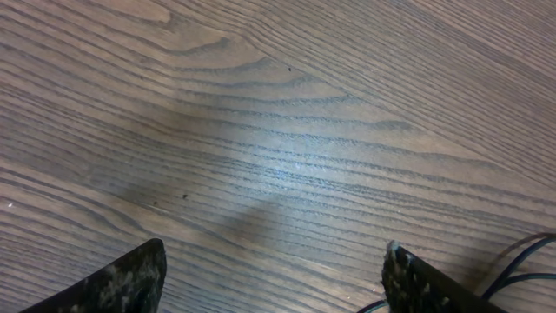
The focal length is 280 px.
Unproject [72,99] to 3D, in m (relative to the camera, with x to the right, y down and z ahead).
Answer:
(-0.125, -0.035, 0.169)

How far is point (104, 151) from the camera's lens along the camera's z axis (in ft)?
0.560

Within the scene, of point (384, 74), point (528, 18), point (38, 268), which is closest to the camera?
point (38, 268)

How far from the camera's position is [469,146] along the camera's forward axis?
223 mm

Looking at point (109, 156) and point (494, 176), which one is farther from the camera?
point (494, 176)

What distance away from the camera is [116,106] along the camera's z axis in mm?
174

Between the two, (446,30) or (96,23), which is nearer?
(96,23)

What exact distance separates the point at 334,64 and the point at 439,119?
0.309 ft

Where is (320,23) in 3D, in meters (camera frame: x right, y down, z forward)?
(0.030, -0.097, 0.204)

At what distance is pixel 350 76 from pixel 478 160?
12.5 centimetres

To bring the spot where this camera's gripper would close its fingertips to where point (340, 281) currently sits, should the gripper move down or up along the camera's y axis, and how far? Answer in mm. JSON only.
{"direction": "down", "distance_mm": 52}

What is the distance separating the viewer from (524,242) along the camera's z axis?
22.7 cm

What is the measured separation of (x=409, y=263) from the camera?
79mm

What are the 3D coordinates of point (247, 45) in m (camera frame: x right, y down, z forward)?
(-0.022, -0.076, 0.193)

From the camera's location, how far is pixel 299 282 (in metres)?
0.189

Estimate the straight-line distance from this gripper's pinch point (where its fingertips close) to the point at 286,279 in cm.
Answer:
10.4

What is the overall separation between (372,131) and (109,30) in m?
0.188

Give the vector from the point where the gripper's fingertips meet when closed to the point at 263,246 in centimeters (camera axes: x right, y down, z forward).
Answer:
(-0.9, 2.5, 9.0)

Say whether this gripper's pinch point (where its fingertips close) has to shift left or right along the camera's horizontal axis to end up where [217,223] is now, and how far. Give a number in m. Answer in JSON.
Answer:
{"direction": "left", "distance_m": 0.038}

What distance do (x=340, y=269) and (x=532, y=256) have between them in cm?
16.7

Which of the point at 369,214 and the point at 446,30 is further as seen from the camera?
the point at 446,30

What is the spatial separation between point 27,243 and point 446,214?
10.92 inches

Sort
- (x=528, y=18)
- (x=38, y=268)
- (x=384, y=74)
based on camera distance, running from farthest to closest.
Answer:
1. (x=528, y=18)
2. (x=384, y=74)
3. (x=38, y=268)

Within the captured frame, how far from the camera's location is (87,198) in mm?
167

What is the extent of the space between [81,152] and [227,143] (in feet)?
0.285

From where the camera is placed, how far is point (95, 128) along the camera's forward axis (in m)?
0.170

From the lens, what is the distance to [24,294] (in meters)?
0.158
